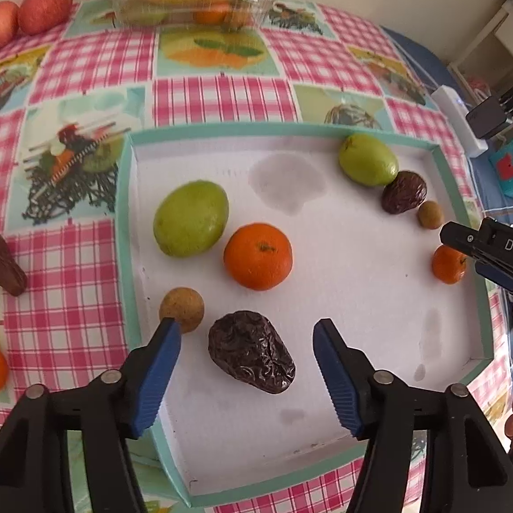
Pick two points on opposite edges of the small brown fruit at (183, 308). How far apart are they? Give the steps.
Actual size ≈ 2.3 cm
Edges: (164, 297), (202, 319)
Size in the image = √((202 - 164)² + (319 - 297)²) = 44 px
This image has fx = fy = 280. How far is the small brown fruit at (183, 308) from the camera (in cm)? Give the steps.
Depth = focal length · actual size / size in the image = 280 · 2.3 / 44 = 14.6 cm
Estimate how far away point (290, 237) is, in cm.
18.6
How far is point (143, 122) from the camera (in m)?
0.188
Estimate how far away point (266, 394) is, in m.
0.156
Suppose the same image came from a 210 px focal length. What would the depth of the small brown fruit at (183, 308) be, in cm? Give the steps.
Depth = focal length · actual size / size in the image = 210 · 2.3 / 44 = 11.0 cm
